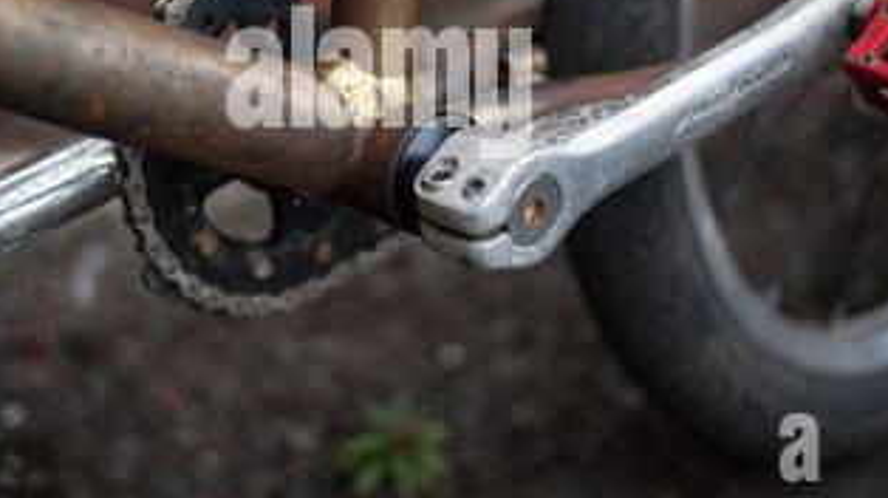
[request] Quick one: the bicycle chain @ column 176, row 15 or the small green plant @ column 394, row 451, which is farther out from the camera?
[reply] small green plant
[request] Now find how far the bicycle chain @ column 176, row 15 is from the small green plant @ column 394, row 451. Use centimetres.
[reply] 36.7
